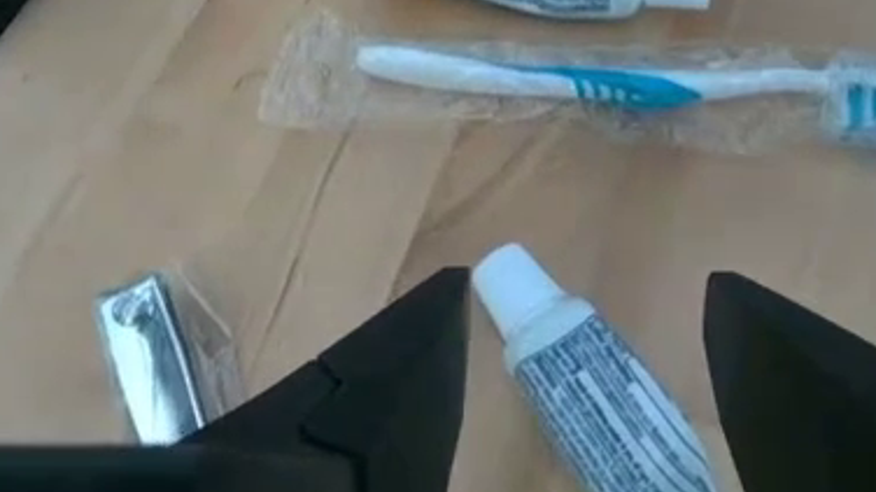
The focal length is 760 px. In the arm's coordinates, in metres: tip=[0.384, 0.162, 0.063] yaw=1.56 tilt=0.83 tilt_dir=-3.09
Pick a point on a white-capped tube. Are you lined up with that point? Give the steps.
White-capped tube: at (585, 385)
Where the gripper would land, going straight down: (599, 375)
Error right in the picture ≈ -0.003 m
Error up in the picture ≈ -0.003 m
Picture right, in the arm's axes = (cos(yaw), sin(yaw)) = (cos(1.56), sin(1.56)) = (0.011, 1.000)
Picture up, in the arm's axes = (-sin(yaw), cos(yaw)) = (-1.000, 0.011)
Move = error right × picture right + error up × picture up = -0.003 × (0.011, 1.000) + (-0.003) × (-1.000, 0.011) = (0.003, -0.003) m
New position = tip + move = (0.384, 0.162) + (0.003, -0.003) = (0.387, 0.159) m
Distance to move = √(0.003² + (-0.003)²) = 0.004 m
Lined up (within 0.02 m)? 0.004 < 0.02, so yes
